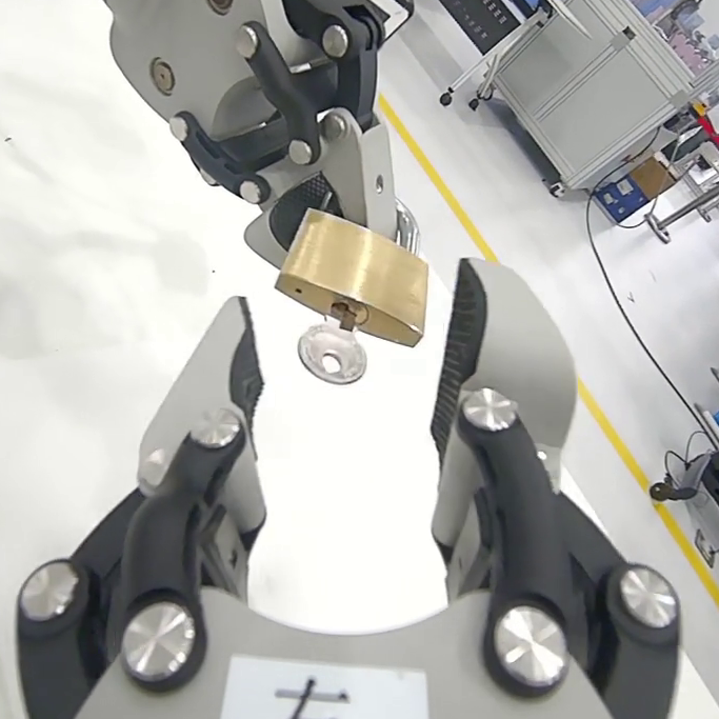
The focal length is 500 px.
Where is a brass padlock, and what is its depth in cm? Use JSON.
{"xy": [352, 281], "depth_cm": 14.7}
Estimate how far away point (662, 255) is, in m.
3.80
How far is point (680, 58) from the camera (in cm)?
259.4
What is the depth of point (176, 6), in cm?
14.9
